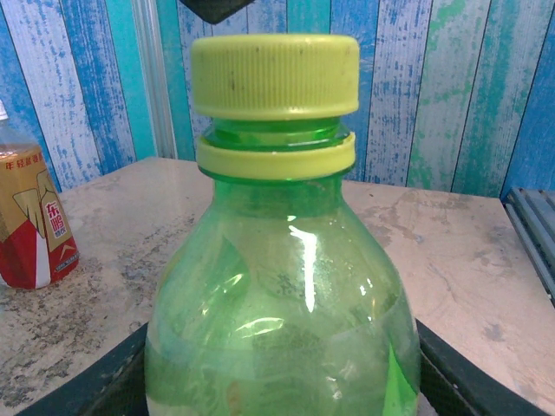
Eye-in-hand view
The real-world width of the yellow-green cap is close to 14 mm.
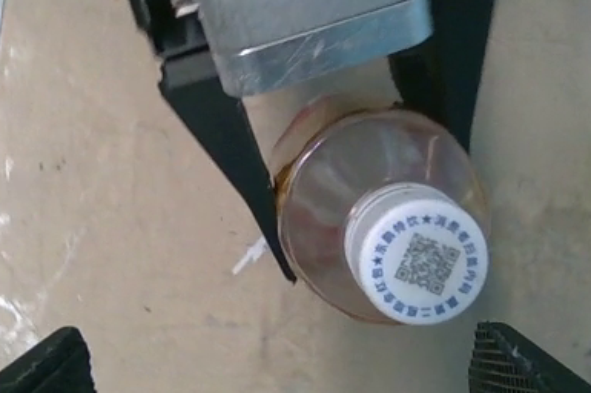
The real-world width of the white cap is close to 34 mm.
